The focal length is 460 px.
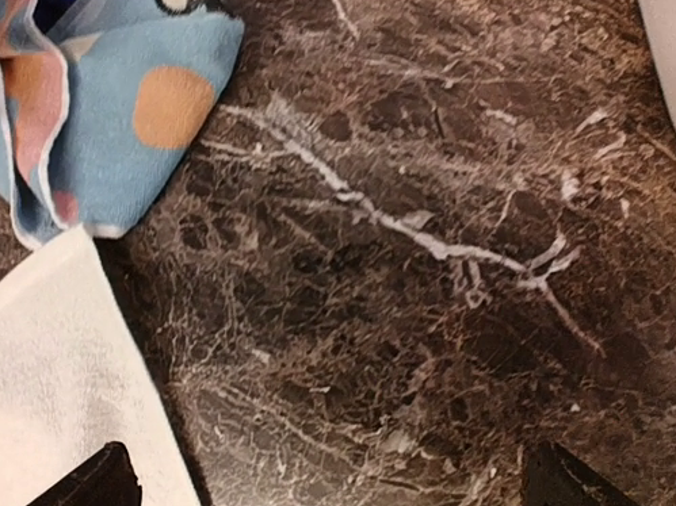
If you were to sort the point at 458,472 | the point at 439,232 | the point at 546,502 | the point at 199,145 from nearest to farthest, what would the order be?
the point at 546,502 < the point at 458,472 < the point at 439,232 < the point at 199,145

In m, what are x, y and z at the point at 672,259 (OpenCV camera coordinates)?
(0.160, 0.004, 0.183)

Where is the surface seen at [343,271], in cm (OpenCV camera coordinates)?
(0.2, 0.8, 20.1)

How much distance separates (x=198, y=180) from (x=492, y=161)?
0.463ft

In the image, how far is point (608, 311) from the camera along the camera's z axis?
183 mm

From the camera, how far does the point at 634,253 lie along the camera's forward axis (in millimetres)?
187

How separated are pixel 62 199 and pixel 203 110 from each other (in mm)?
86

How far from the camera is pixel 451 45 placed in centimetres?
22.1

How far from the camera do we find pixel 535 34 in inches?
8.58

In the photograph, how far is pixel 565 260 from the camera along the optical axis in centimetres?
19.0

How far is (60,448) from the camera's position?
0.640ft

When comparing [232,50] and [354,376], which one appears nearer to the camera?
[354,376]

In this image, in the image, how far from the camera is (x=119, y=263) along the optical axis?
0.215 meters

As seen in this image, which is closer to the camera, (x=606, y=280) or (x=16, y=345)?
(x=606, y=280)

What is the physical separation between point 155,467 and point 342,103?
196mm

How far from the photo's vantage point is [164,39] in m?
0.207

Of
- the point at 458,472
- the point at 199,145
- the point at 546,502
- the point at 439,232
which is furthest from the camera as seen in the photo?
the point at 199,145

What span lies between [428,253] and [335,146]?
0.067 m

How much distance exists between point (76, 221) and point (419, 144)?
0.559 feet

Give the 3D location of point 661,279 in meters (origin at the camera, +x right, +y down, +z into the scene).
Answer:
(0.152, 0.013, 0.182)

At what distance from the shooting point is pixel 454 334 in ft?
0.621

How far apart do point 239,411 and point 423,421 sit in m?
0.079
